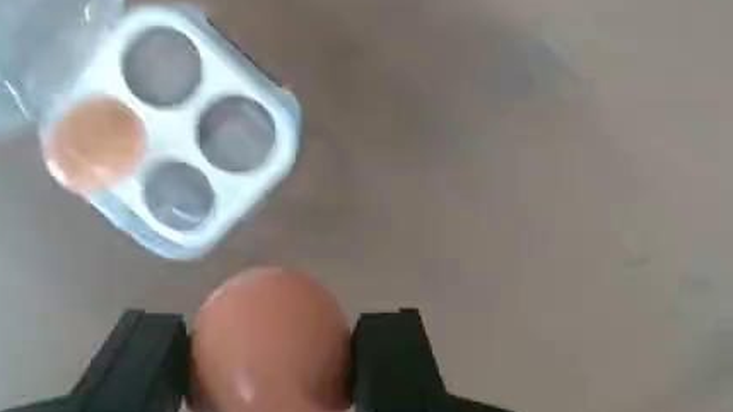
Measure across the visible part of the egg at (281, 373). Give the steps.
Actual size: about 3.1 cm
Edge pixels: (192, 373), (347, 373)
Size in pixels = 347 - 192 = 155 px
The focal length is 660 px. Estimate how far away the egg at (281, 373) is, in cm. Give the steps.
Depth = focal length * actual size / size in pixels = 660 * 3.1 / 155 = 13.2 cm
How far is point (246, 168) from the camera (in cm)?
32.4
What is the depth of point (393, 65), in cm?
32.3
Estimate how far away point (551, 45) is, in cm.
31.1
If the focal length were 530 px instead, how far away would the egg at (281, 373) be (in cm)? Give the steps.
Depth = focal length * actual size / size in pixels = 530 * 3.1 / 155 = 10.6 cm
